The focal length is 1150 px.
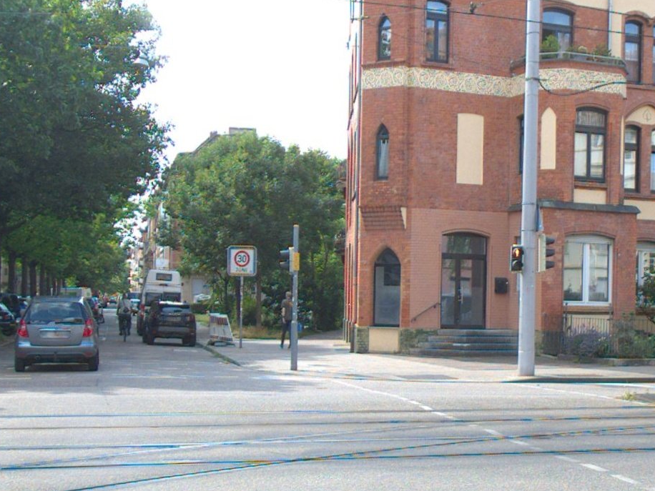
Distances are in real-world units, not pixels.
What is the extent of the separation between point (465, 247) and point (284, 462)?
29.9 metres

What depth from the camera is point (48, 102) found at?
32367 mm

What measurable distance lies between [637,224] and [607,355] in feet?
25.3

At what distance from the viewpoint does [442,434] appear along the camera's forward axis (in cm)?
1370

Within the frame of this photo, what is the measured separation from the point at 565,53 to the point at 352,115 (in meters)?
11.4

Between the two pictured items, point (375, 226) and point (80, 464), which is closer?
point (80, 464)

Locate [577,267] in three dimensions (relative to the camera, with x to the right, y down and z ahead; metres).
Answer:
(8.14, 0.67, 37.27)

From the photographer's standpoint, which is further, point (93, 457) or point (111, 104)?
point (111, 104)

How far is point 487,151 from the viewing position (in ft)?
117

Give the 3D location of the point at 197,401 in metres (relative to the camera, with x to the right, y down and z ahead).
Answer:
(-1.94, 2.21, 17.22)

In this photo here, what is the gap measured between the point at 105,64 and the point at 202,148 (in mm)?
25999

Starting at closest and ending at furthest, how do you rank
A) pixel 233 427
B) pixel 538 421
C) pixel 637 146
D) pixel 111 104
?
pixel 233 427, pixel 538 421, pixel 637 146, pixel 111 104

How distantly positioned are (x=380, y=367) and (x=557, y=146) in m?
9.59

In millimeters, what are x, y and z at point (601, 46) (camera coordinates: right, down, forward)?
(8756, -6075, 36850)

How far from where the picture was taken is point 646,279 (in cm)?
3634

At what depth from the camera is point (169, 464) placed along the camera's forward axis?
10723 millimetres

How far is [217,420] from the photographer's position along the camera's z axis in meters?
14.9

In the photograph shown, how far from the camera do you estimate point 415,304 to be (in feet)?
113

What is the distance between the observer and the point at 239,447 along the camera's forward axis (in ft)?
39.5

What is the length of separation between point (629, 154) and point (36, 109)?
744 inches

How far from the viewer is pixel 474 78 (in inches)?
1396

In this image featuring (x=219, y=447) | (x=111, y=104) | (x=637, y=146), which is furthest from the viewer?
(x=111, y=104)

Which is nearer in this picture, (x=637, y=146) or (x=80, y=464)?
(x=80, y=464)
